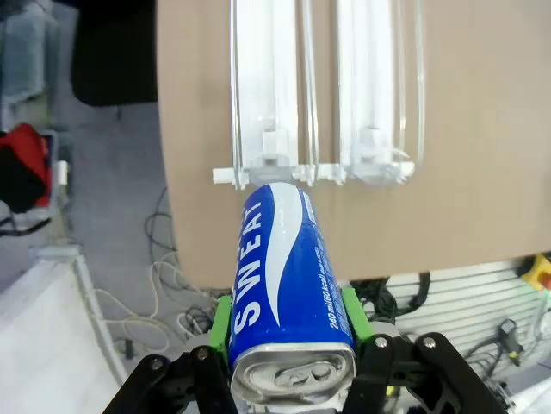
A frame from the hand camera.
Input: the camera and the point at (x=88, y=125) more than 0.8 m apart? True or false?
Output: True
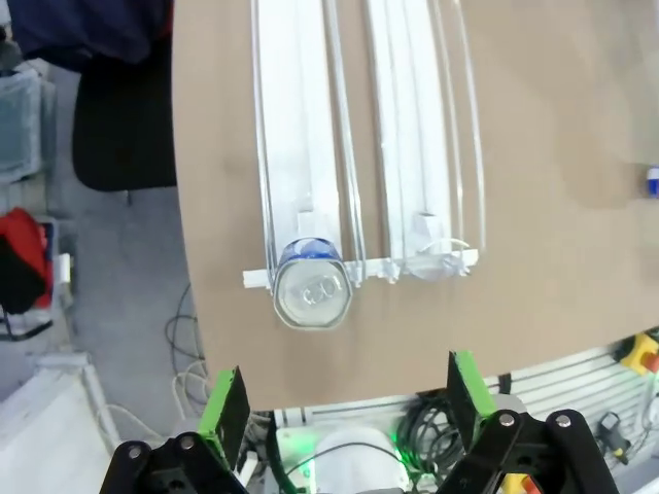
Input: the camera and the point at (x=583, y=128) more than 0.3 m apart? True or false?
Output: True
